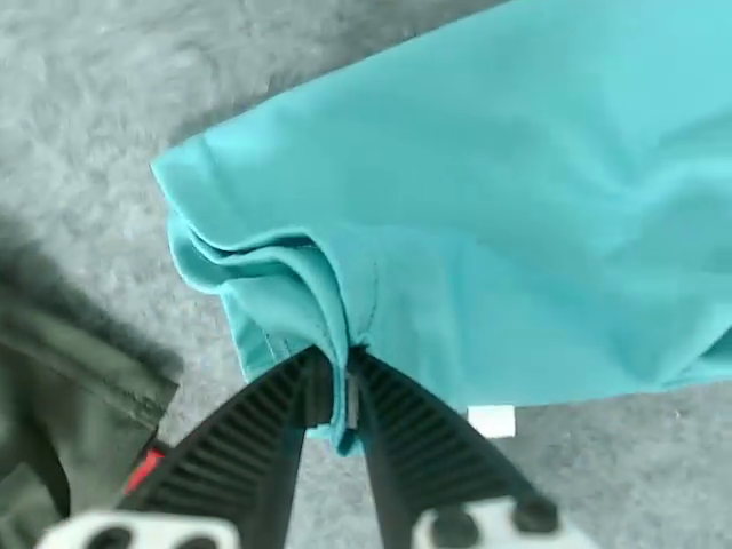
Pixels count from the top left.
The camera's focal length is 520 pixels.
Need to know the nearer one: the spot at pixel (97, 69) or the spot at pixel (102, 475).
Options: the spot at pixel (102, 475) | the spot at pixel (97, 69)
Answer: the spot at pixel (97, 69)
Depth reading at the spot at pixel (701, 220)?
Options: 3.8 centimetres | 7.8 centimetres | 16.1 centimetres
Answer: 16.1 centimetres
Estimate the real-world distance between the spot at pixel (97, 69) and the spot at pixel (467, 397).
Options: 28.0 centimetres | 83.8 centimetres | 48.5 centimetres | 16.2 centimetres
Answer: 16.2 centimetres
